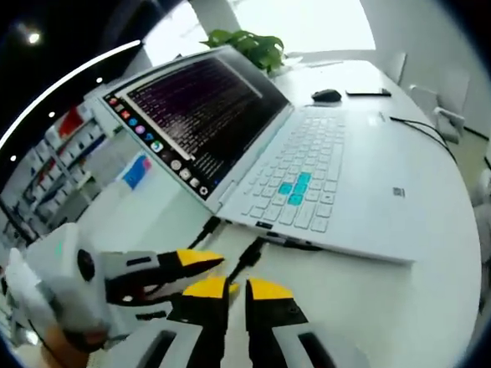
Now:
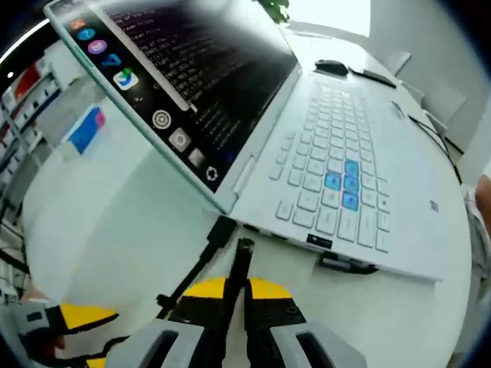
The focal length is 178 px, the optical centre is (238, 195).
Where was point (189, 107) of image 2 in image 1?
[190, 157]
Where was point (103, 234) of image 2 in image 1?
[147, 236]
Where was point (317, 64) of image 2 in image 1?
[313, 97]
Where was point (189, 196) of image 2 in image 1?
[202, 210]
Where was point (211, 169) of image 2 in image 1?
[203, 188]
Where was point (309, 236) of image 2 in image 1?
[258, 222]
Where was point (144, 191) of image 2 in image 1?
[176, 210]
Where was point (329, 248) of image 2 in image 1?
[270, 229]
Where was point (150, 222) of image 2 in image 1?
[177, 227]
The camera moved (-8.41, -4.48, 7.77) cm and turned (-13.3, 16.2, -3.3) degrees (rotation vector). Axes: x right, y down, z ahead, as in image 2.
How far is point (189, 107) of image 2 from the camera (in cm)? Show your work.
Match in image 1: (190, 157)
Lens distortion: too large to triangulate
Depth ≈ 10.3 cm
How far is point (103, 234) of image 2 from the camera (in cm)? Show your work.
Match in image 1: (147, 236)
Lens distortion: too large to triangulate
Depth ≈ 16.2 cm
